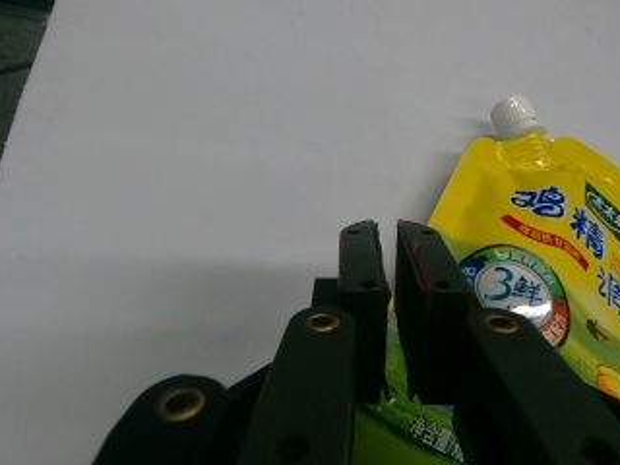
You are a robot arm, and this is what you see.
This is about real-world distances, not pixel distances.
Measure how far the point at [417, 59] and the point at [568, 320] are from each other. Roughly is fine. Say it as you would aloud.
One hundred eighty-one millimetres.
Could you work out the distance between the point at [580, 130] and the point at [615, 388]? Roughly is fine. Say it as you would aloud.
One hundred eighty-eight millimetres.
Can you tell how far the point at [568, 320] is from the camera? Roughly is fine. Say it as you would aloud.
One hundred thirty-nine millimetres.
What's the spatial distance between the point at [489, 163] and the point at [603, 434]? Roughly is fine. Say it as you would aloud.
One hundred sixty-one millimetres.
Camera-to-point at [580, 130] range? Roughly is fine. Say it as you would aloud.
Two hundred fifty millimetres.
